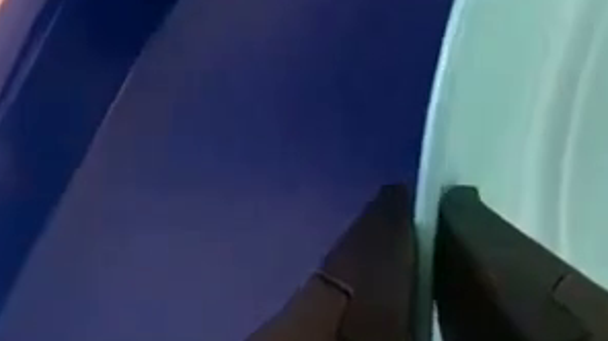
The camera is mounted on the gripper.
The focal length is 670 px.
What's nearer the camera in this picture, the point at x=592, y=183 or the point at x=346, y=179?
1. the point at x=592, y=183
2. the point at x=346, y=179
Answer: 1
Tell me the distance from the camera to the point at x=212, y=95.
1. 14.3 cm
2. 55.9 cm
3. 110.4 cm
4. 28.3 cm
Answer: 1
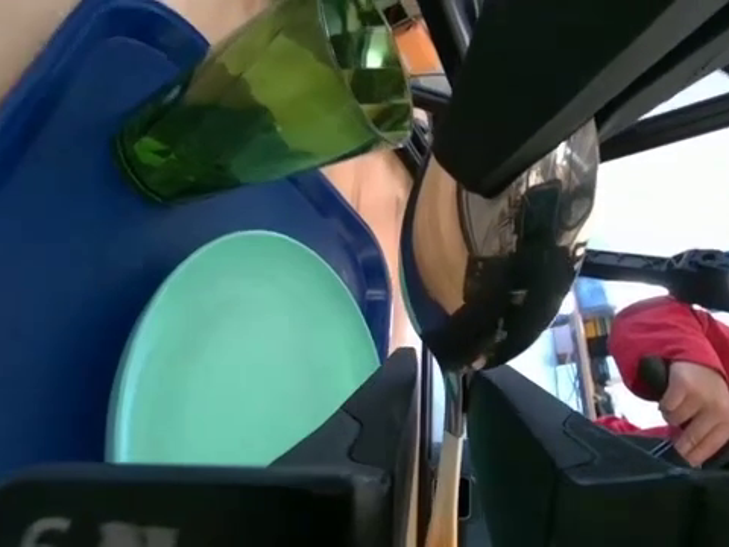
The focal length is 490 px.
What's nearer the camera in this picture, the point at x=207, y=368 or the point at x=432, y=275?
1. the point at x=207, y=368
2. the point at x=432, y=275
Answer: 2
Tell me the distance from the camera to the point at x=236, y=389.
1. 32.2 cm
2. 16.7 cm
Answer: 1
